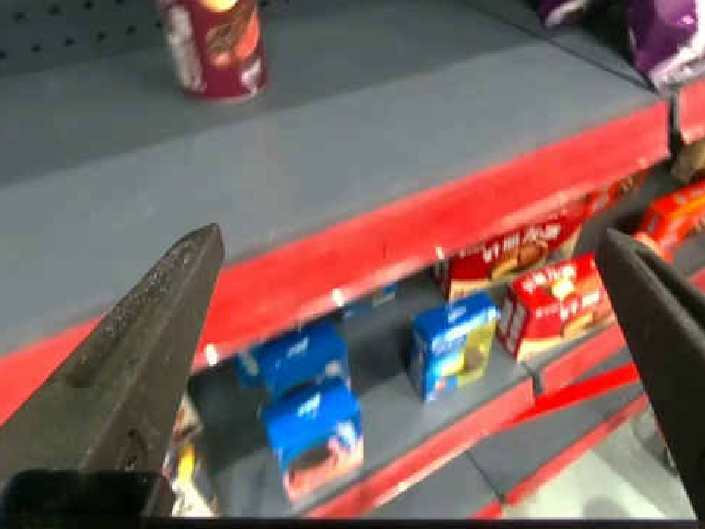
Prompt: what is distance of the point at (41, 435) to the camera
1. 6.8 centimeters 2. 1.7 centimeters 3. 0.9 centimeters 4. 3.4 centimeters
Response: 1.

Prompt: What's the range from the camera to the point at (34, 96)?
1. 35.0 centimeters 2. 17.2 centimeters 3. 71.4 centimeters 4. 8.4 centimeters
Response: 1.

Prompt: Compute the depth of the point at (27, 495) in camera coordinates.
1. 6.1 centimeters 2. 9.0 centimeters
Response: 1.

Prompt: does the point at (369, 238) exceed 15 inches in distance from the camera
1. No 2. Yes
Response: 1.

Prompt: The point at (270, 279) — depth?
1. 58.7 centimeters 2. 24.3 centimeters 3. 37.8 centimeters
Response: 2.

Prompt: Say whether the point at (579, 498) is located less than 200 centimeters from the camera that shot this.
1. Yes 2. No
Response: 1.

